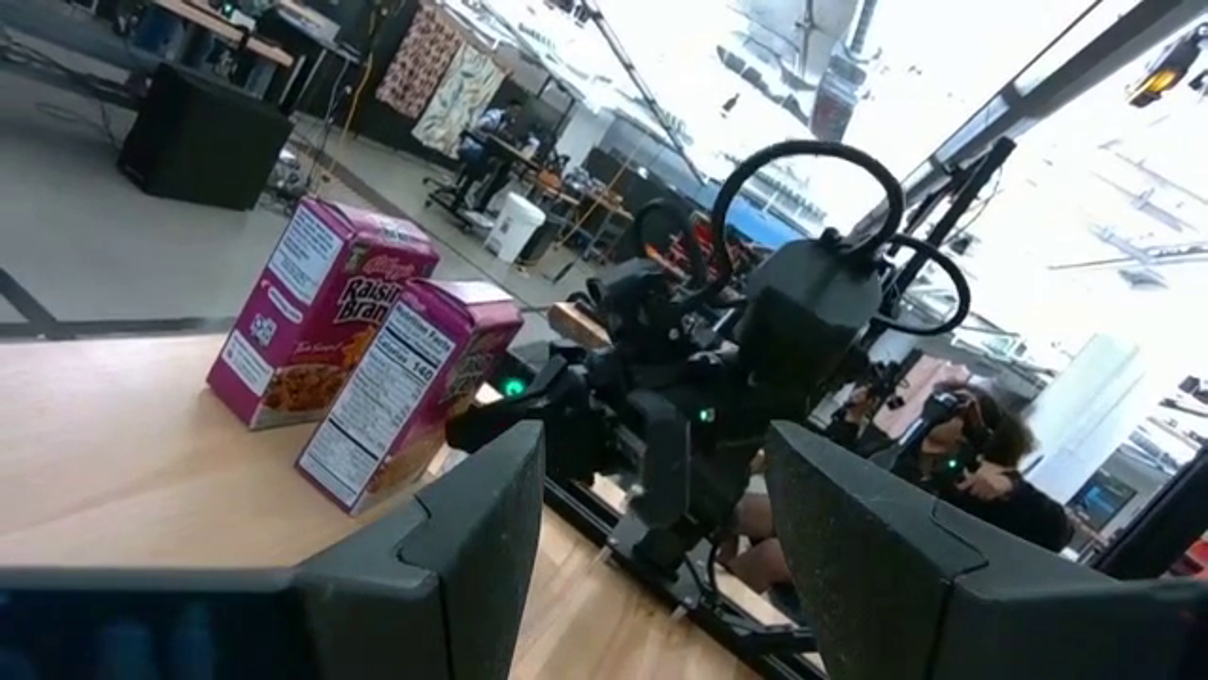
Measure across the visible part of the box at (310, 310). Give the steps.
Real size ~ 13.1 cm
Edge pixels: (233, 411), (382, 216)
Size in pixels = sqrt((382 - 233)**2 + (411 - 216)**2) = 245 px
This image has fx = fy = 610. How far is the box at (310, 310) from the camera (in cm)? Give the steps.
Depth = focal length * real size / size in pixels = 610 * 13.1 / 245 = 32.6 cm
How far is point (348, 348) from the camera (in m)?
0.35
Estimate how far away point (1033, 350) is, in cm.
438.1
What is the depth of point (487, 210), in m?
5.53
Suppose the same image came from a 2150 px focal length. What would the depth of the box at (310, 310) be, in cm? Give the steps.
Depth = focal length * real size / size in pixels = 2150 * 13.1 / 245 = 115.0 cm
